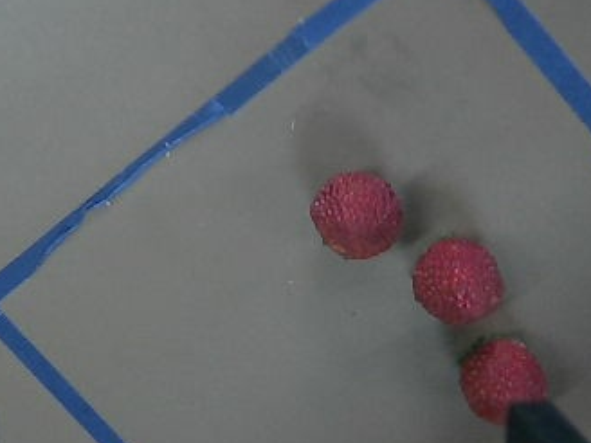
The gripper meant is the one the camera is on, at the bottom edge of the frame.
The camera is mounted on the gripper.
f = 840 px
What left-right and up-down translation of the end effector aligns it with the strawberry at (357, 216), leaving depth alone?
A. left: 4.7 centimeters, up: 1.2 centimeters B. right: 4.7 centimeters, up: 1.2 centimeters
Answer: B
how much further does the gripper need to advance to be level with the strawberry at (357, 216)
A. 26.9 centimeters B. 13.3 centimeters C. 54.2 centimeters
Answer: B
